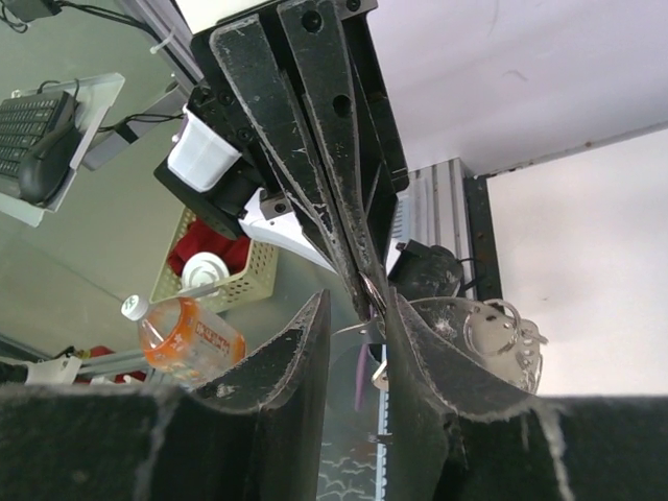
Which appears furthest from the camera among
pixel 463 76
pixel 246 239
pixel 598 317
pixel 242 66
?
pixel 246 239

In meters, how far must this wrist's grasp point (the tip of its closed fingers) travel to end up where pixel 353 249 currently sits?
0.025

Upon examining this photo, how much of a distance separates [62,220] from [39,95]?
0.826m

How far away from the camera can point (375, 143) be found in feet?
0.663

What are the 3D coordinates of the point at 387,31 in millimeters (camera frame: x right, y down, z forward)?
(73, -293, 597)

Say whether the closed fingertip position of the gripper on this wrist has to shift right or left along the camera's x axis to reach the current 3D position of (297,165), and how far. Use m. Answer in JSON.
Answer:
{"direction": "left", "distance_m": 0.021}

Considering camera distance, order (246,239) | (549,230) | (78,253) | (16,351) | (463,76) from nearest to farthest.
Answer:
(549,230), (463,76), (246,239), (78,253), (16,351)

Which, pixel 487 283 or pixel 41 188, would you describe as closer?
pixel 41 188

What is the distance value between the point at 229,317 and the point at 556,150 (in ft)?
2.013

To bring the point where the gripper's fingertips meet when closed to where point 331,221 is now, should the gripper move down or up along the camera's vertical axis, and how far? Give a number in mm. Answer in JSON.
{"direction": "up", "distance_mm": 28}

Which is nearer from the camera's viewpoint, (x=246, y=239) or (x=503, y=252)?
(x=503, y=252)

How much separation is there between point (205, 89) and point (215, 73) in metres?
0.129

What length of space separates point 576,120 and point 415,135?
24.3cm

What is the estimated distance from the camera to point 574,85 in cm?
61.4

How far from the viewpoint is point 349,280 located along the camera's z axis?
0.545ft

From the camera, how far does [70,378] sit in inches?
34.27

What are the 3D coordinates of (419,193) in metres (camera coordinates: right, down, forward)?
(0.143, -0.095, 0.745)

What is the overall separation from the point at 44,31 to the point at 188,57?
0.347 metres

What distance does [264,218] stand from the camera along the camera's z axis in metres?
0.525

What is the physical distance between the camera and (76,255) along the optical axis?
4.848 feet

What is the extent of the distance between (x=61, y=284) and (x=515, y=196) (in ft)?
5.140

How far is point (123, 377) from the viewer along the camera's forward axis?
0.849m

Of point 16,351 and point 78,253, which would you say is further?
point 16,351

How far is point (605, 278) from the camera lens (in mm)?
509

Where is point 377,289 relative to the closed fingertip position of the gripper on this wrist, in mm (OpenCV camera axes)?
(8, -2, 17)

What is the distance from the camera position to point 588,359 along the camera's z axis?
46.9cm

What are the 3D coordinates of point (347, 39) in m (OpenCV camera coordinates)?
(0.006, -0.089, 0.188)
